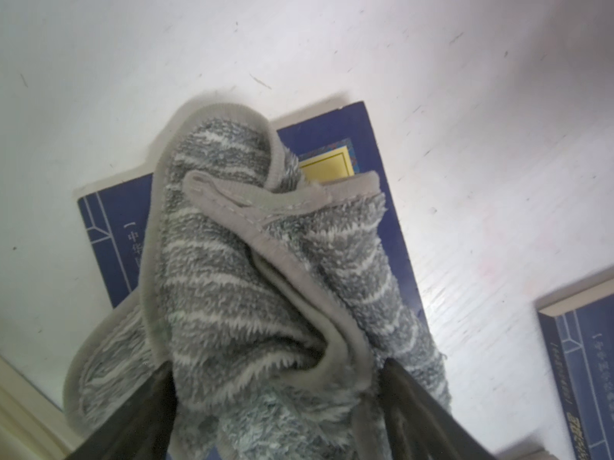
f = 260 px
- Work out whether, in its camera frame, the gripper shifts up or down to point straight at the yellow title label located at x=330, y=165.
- Up
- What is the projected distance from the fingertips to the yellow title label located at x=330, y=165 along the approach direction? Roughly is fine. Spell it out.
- Five centimetres
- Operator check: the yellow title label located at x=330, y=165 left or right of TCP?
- Right
